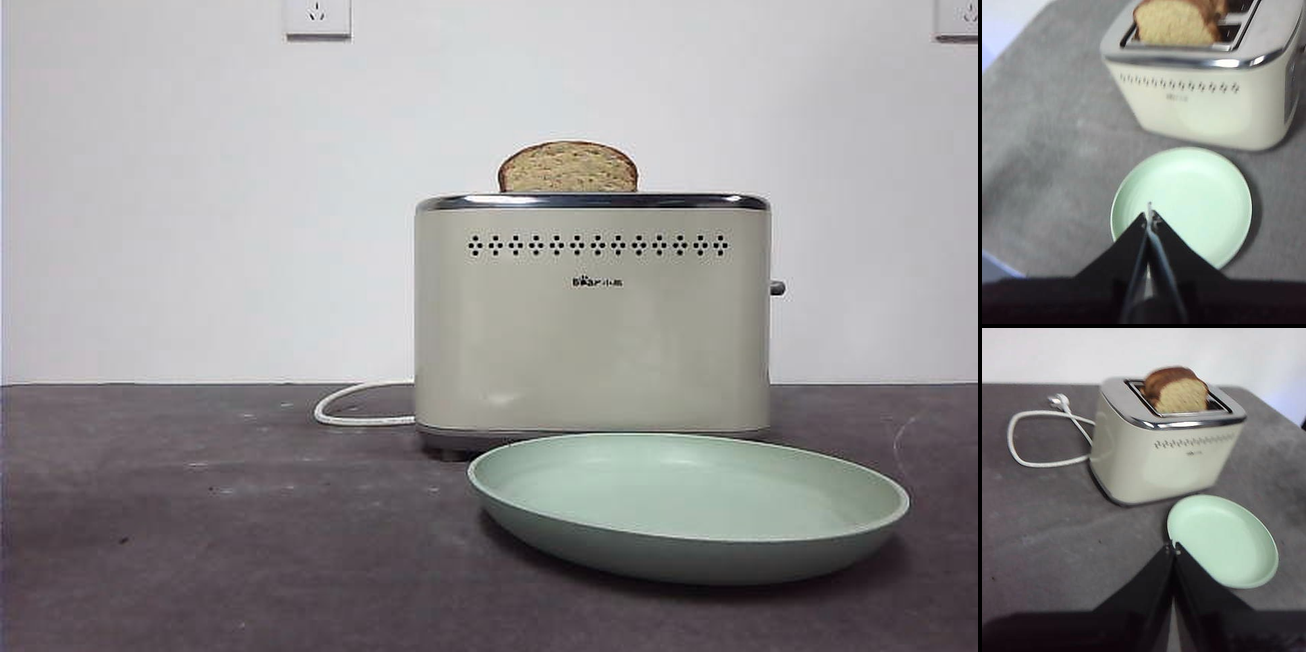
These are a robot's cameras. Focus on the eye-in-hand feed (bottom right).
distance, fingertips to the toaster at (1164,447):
0.355 metres.
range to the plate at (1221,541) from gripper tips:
0.430 metres.
